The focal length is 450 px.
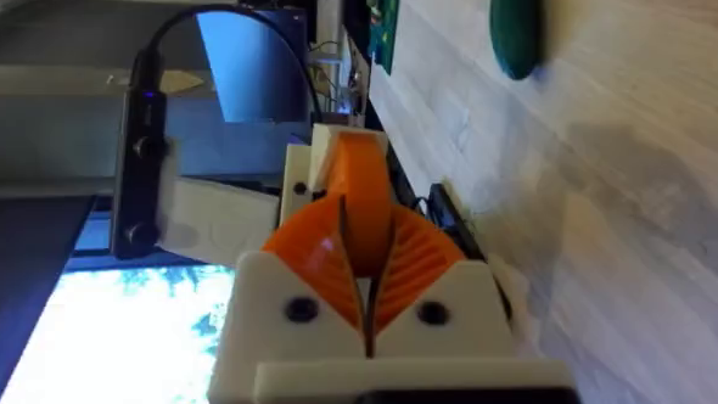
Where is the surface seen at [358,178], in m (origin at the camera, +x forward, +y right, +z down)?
(0.192, 0.000, -0.010)

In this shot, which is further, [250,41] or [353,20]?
[353,20]

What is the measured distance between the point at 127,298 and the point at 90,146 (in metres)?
1.040

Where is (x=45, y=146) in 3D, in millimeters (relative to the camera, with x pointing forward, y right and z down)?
(2676, -1886, -334)

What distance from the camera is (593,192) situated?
27.4 cm

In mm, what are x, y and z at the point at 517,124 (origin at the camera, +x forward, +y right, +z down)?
(358, 128, -63)

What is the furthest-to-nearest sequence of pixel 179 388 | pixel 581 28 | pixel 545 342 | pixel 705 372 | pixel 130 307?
pixel 130 307, pixel 179 388, pixel 545 342, pixel 581 28, pixel 705 372

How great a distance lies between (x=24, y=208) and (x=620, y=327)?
3.455 metres

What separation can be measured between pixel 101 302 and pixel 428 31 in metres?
3.133

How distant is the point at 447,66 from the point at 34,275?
2812mm

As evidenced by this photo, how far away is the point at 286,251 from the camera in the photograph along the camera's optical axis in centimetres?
16.8

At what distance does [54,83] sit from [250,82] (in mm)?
1649

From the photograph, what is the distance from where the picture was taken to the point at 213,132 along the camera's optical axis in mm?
2847

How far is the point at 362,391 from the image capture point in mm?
106

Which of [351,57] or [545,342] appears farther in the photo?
[351,57]

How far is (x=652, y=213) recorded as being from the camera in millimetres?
231

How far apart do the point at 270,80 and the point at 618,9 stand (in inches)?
65.47

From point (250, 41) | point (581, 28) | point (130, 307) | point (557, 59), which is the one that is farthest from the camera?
point (130, 307)

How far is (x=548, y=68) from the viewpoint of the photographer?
0.315 metres

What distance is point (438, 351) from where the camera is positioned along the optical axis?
0.432ft

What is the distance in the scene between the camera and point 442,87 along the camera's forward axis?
1.689 feet

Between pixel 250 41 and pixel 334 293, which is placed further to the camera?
pixel 250 41

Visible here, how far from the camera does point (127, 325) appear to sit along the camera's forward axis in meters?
2.886
